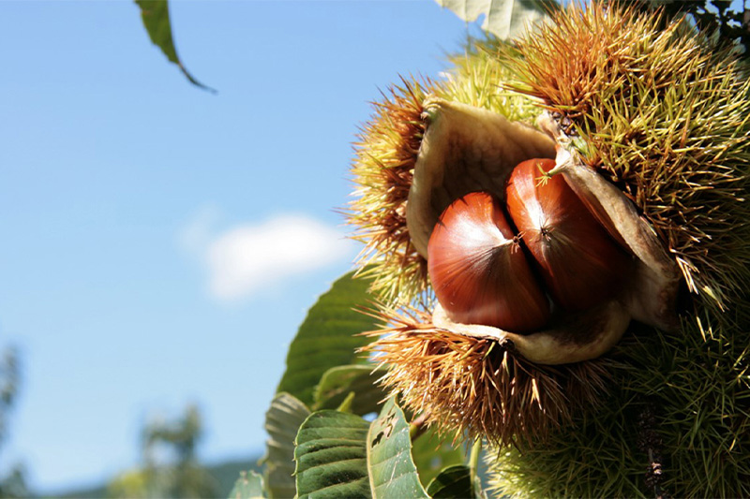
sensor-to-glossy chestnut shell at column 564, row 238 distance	19.4cm.
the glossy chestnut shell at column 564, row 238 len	2.9cm.
